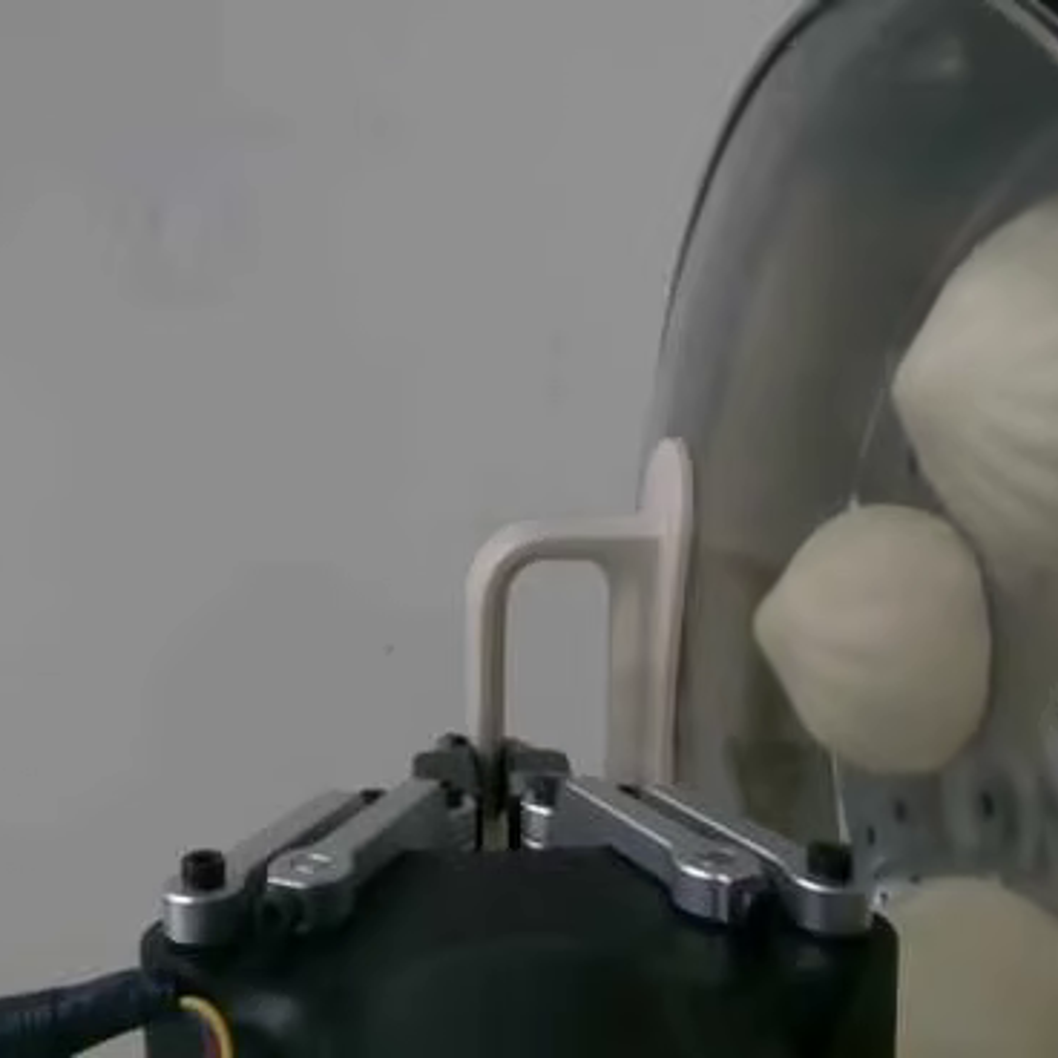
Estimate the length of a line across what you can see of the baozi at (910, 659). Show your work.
Real size ≈ 6.8 cm
Edges: (799, 548), (976, 725)
Size in the image = √((976 − 799)² + (725 − 548)²) = 250 px
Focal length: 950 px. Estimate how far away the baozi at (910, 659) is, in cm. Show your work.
Depth = focal length × real size ÷ size in the image = 950 × 6.8 ÷ 250 = 25.8 cm
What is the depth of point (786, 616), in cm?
27.9
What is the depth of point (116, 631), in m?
0.526
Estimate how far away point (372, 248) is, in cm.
49.2
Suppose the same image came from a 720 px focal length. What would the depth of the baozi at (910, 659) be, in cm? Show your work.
Depth = focal length × real size ÷ size in the image = 720 × 6.8 ÷ 250 = 19.6 cm
